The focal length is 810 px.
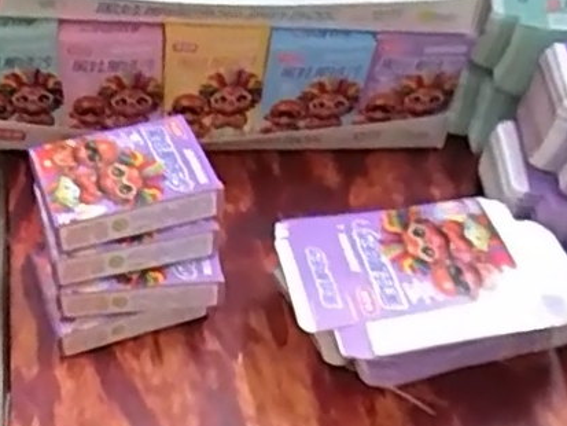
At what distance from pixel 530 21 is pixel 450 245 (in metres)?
0.184

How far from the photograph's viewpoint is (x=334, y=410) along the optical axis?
1.471 feet

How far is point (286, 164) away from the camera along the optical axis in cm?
58.1

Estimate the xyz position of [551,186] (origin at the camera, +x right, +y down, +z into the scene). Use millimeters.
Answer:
(157, -16, 507)

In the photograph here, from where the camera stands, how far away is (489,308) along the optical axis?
0.425 m

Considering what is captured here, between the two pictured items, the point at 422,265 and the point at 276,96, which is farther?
the point at 276,96

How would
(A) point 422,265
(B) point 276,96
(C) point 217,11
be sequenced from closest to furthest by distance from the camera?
(A) point 422,265, (C) point 217,11, (B) point 276,96

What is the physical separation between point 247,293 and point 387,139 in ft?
0.545

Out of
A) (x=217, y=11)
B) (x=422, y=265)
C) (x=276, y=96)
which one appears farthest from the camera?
(x=276, y=96)

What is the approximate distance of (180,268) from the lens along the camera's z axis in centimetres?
44.5

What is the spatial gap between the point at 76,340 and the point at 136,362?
0.037m

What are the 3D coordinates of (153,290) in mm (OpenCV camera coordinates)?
(-71, 42, 439)

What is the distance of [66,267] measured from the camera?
42.0cm

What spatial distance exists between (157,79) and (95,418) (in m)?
0.221

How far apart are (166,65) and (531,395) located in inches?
11.48

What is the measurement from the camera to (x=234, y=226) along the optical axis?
53.3 cm

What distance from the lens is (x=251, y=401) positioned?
1.456ft

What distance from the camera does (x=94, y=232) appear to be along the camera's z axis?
417 millimetres

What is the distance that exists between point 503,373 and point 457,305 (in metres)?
0.077

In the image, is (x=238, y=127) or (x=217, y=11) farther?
(x=238, y=127)

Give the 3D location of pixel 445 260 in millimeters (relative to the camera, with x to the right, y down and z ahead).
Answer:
(85, 25, 447)

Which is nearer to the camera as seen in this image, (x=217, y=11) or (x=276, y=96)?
(x=217, y=11)

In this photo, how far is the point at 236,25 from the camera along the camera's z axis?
0.511m
